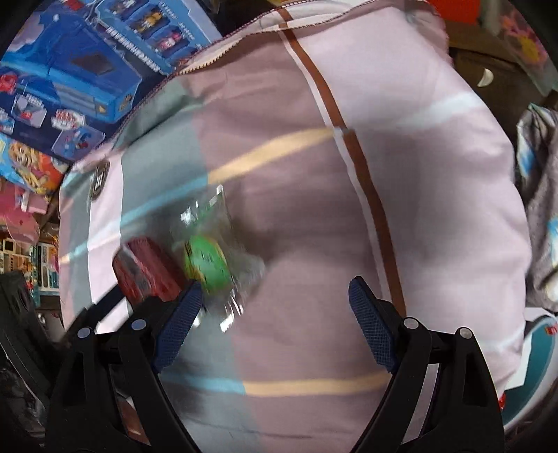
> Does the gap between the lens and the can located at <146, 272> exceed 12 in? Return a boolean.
false
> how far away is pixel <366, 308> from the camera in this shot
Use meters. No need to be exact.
about 0.09 m
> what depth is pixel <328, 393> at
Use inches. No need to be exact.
about 5 in
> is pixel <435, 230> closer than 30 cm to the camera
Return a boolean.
true
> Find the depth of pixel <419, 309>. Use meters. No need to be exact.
about 0.12 m
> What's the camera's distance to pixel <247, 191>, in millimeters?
about 185 mm
